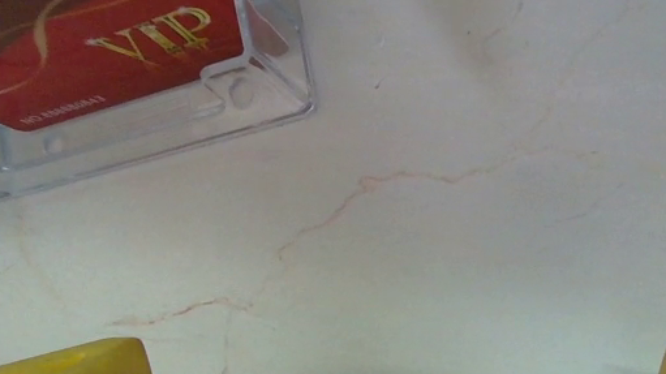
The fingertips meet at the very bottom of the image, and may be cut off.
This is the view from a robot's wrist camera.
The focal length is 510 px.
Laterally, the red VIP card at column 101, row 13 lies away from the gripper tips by 6.4 cm left.
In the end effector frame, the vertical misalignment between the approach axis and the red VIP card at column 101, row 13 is 5.6 cm up.
